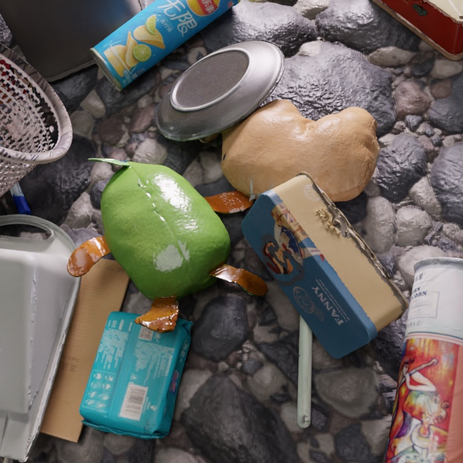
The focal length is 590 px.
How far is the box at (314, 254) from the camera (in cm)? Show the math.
Edges: (269, 189), (374, 338)
Real size ≈ 17.7 cm
Size in the image = sqrt((374 - 269)^2 + (338 - 189)^2) = 182 px
Distance from the camera = focal length * real size / size in the image = 590 * 17.7 / 182 = 57.4 cm
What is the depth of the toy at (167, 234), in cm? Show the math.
Edges: (71, 274), (257, 275)
Real size ≈ 20.9 cm
Size in the image = sqrt((257 - 71)^2 + (275 - 274)^2) = 186 px
Distance from the camera = focal length * real size / size in the image = 590 * 20.9 / 186 = 66.3 cm
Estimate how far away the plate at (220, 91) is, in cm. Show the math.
Edges: (158, 127), (282, 52)
Real size ≈ 18.0 cm
Size in the image = sqrt((282 - 158)^2 + (127 - 52)^2) = 145 px
Distance from the camera = focal length * real size / size in the image = 590 * 18.0 / 145 = 73.2 cm
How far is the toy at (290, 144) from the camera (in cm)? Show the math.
Edges: (222, 144), (378, 156)
Real size ≈ 18.0 cm
Size in the image = sqrt((378 - 222)^2 + (156 - 144)^2) = 156 px
Distance from the camera = focal length * real size / size in the image = 590 * 18.0 / 156 = 68.1 cm
